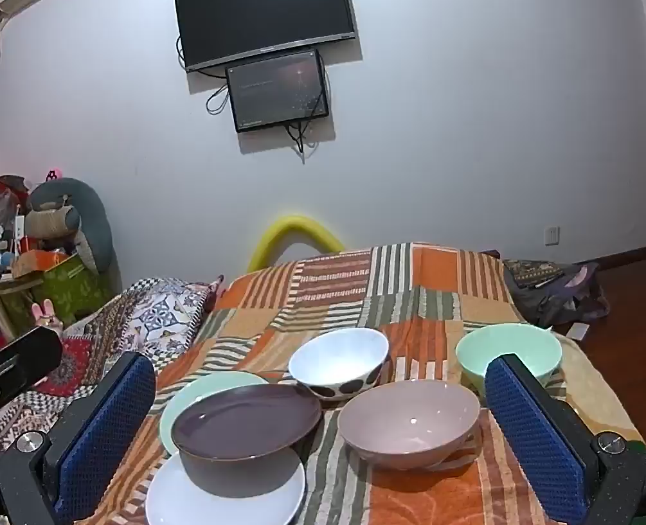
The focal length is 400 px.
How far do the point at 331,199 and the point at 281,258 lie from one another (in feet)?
1.154

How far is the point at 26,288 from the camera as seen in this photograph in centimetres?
135.5

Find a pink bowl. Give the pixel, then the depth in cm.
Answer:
(411, 421), 44.6 cm

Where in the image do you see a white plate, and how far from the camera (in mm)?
[227,513], 372 mm

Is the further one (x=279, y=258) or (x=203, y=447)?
(x=279, y=258)

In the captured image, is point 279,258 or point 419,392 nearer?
point 419,392

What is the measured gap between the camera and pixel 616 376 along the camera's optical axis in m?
1.098

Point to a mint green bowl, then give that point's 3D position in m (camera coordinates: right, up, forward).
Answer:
(484,346), at (0.230, -0.119, 0.523)

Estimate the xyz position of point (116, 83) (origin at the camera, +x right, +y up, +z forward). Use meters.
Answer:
(-0.975, 0.838, 1.550)

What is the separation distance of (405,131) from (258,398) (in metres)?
1.398

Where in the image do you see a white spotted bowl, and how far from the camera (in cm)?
(339, 361), 59.7 cm

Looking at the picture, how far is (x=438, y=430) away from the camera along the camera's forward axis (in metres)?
0.420

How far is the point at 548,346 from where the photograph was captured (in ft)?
1.531

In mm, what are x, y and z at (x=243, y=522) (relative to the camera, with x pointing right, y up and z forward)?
(-83, -280, 354)

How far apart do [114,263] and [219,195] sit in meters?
0.683

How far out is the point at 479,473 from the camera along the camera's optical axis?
34.1 cm

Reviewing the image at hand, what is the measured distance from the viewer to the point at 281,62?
4.767 feet

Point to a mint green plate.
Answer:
(200, 389)

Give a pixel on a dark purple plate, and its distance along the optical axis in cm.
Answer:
(244, 421), 47.8 cm

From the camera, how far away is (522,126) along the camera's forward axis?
5.202 ft

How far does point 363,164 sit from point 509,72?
813 mm

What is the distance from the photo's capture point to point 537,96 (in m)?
1.534

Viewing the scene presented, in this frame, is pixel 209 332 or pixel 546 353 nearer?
pixel 546 353
